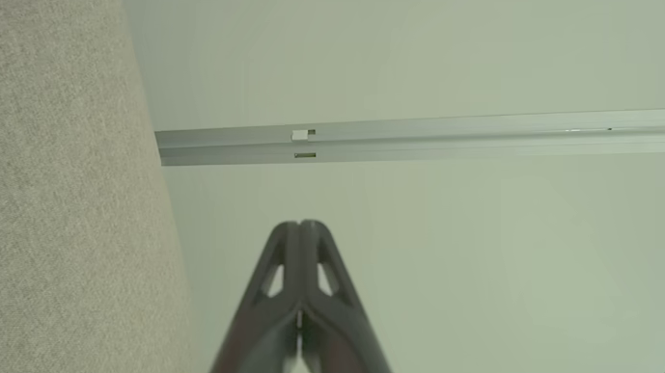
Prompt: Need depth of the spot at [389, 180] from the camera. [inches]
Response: 31.2 inches

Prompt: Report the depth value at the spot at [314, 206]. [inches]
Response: 32.0 inches

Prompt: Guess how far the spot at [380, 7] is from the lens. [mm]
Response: 665 millimeters

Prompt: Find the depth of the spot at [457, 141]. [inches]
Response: 29.8 inches

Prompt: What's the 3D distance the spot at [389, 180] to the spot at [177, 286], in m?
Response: 0.450 meters

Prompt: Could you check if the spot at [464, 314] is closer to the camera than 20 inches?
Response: No

